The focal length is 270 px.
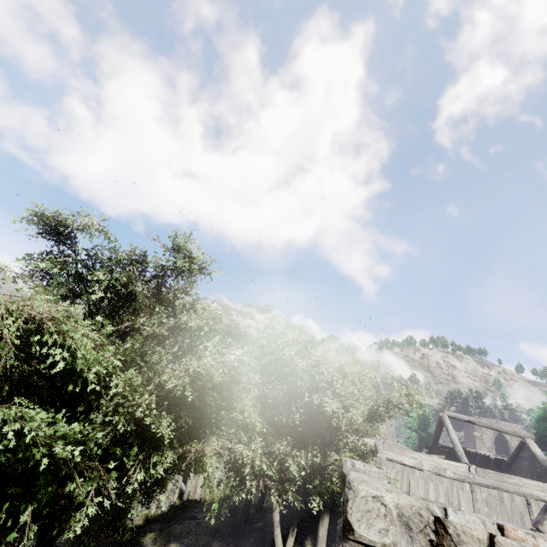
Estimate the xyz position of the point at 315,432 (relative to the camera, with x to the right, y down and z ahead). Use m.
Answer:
(1.69, 6.36, 10.91)

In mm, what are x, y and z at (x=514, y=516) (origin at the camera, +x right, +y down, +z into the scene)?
(11883, 11968, 13461)

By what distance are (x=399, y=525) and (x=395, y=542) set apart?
5.0 inches

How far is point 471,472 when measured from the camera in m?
14.9

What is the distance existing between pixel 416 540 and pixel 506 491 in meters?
18.1

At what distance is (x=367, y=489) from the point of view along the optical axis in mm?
2574

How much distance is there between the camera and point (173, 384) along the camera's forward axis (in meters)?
4.77

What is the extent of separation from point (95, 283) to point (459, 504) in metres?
19.7

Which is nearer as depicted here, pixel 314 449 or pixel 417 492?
pixel 314 449

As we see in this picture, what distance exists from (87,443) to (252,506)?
22.5 metres

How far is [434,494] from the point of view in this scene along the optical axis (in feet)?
47.8

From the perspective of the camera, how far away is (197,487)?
23.8 metres

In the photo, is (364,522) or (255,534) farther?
(255,534)

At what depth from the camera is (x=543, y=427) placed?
22.8 m

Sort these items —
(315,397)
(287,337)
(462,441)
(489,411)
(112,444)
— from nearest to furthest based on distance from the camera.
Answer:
(112,444) → (315,397) → (287,337) → (462,441) → (489,411)

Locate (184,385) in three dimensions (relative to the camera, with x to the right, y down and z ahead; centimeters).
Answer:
(-153, 191, 470)

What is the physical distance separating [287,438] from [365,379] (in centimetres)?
491

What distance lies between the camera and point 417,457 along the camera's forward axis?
15.6 meters

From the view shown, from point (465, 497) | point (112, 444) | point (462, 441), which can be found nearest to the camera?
point (112, 444)

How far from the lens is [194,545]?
12492 mm

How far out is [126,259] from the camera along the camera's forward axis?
5.44m

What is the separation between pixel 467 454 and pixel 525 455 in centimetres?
378
